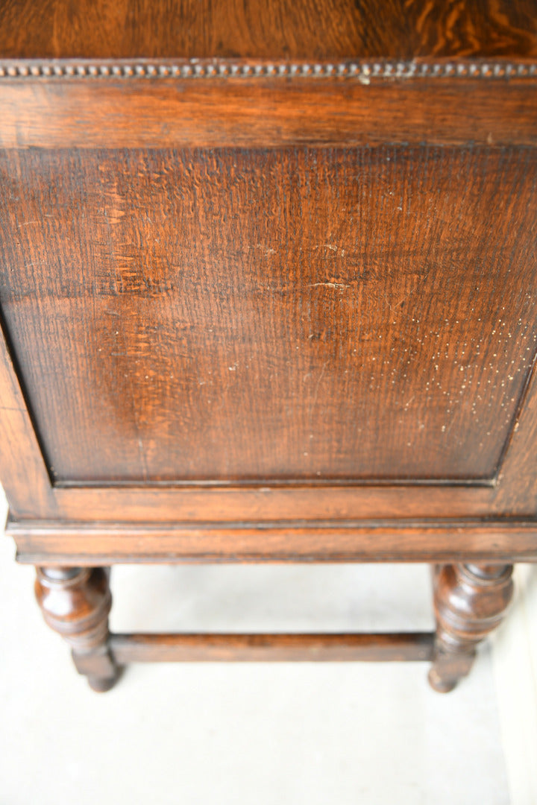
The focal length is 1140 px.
The estimated depth of the turned wooden leg seen at 465,616 from the camera is 195 centimeters.
